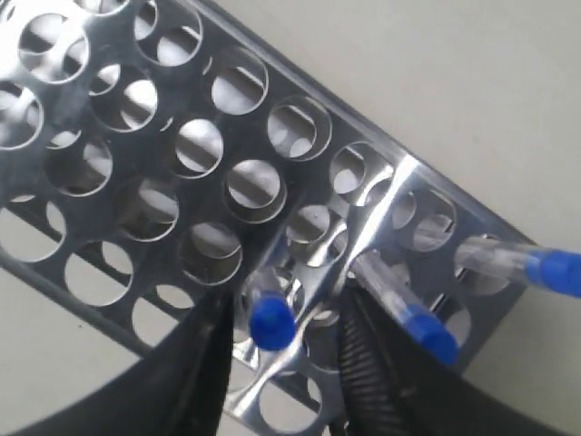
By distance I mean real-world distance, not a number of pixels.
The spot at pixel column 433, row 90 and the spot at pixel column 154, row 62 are fifteen centimetres apart.
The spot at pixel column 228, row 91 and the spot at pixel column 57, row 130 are ten centimetres apart.
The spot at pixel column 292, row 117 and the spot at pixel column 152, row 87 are ten centimetres apart.
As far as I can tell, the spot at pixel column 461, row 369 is sixteen centimetres from the camera.
